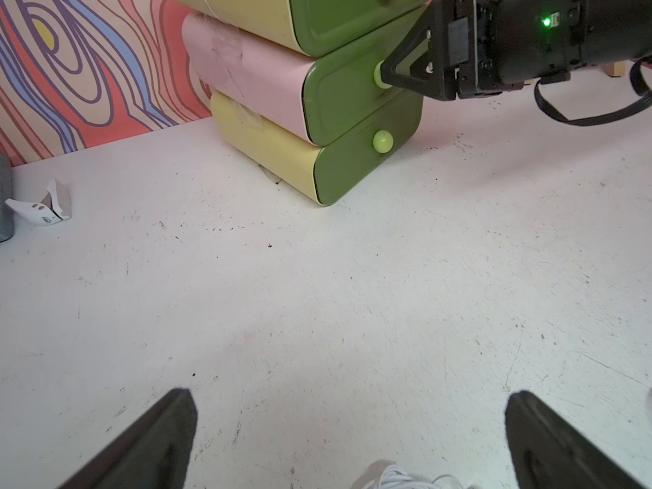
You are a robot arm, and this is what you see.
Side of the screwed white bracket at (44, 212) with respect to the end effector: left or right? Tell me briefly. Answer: The answer is left.
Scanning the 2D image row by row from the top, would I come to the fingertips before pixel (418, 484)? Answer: Yes.
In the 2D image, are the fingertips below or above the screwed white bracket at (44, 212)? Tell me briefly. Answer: In the 2D image, the fingertips are below the screwed white bracket at (44, 212).
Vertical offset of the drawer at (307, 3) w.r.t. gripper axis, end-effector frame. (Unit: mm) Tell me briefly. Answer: That's 123 mm up, gripper frame.
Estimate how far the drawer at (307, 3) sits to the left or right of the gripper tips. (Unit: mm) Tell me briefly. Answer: I'd say 35 mm left.
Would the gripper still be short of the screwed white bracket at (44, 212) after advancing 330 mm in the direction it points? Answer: no
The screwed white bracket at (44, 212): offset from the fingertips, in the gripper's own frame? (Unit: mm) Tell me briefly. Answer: It's 347 mm left, 50 mm down and 256 mm forward.
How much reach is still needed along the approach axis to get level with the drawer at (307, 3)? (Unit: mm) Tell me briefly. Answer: I'd say 198 mm.
